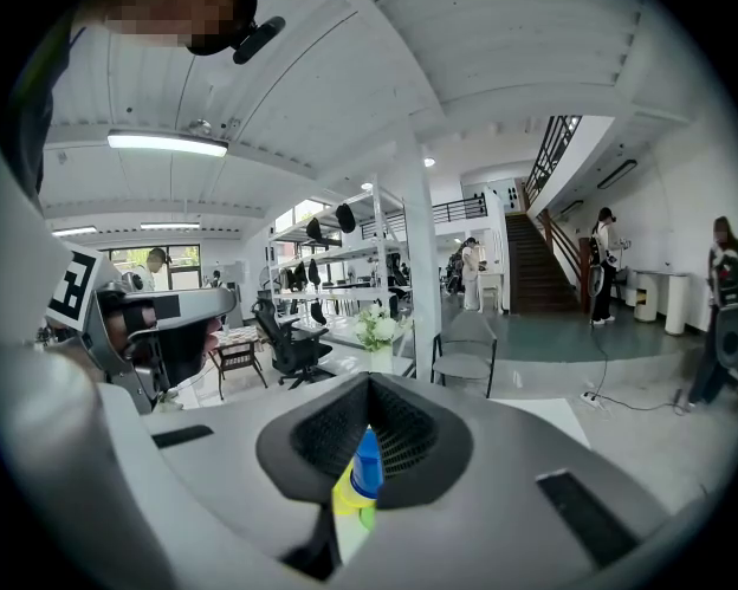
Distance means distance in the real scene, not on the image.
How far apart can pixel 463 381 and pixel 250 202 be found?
14.439 ft

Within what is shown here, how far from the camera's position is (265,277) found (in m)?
4.604

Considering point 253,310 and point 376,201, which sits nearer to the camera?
point 376,201

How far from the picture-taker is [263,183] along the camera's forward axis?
2346mm

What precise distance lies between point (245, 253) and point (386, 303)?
4936 mm

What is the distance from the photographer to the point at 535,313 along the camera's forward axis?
236.9cm

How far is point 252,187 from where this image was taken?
2.359 m

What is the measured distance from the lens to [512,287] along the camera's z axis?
8.291 ft

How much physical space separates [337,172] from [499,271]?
9.986 ft

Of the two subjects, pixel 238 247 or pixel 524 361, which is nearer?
pixel 524 361

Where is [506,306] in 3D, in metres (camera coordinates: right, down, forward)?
(2.391, 0.225, 2.642)

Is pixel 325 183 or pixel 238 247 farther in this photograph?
pixel 238 247

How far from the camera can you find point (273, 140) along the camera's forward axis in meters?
1.473

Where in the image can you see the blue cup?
(366, 461)

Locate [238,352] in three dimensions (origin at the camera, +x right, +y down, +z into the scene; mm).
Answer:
(-1623, 732, 1896)

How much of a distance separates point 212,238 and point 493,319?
6.607 m

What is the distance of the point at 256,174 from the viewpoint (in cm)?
204.8

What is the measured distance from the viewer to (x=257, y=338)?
1.658 m
